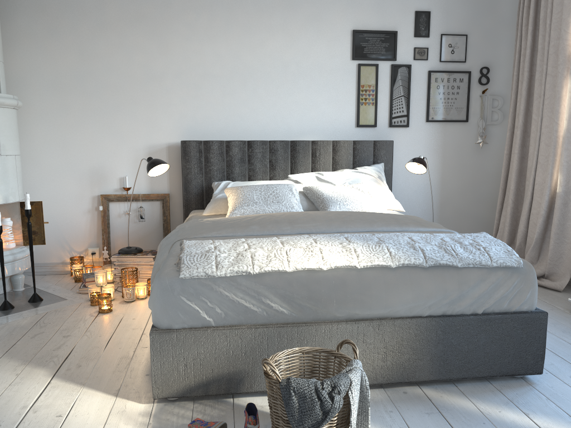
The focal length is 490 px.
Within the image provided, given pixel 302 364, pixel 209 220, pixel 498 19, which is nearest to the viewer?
pixel 302 364

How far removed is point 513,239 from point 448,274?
86.3 inches

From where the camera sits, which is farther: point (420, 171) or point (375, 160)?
point (375, 160)

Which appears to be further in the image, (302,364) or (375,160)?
(375,160)

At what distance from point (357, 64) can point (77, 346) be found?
9.59 feet

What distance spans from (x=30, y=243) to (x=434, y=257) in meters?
2.53

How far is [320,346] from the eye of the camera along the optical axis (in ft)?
6.49

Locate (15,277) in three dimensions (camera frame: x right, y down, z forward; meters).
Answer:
(-1.87, 0.38, 3.44)

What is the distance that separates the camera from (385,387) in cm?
210

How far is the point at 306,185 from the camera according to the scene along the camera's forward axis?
359 cm

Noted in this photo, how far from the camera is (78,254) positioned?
156 inches

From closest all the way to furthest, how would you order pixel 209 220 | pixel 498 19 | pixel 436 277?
pixel 436 277
pixel 209 220
pixel 498 19

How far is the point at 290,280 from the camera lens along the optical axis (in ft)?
6.34

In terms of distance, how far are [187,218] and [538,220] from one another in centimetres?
249

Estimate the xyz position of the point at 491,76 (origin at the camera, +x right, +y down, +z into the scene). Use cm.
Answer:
(173, -124, 415)

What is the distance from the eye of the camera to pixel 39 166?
381cm

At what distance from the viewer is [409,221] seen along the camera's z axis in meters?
2.84

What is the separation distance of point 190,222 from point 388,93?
204 cm

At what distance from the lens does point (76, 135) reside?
12.5 feet

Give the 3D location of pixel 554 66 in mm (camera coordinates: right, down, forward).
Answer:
(1867, -1090, 3431)

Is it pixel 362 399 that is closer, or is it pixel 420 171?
pixel 362 399

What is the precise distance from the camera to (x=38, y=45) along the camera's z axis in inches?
145

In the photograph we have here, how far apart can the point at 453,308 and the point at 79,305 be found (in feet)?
7.59
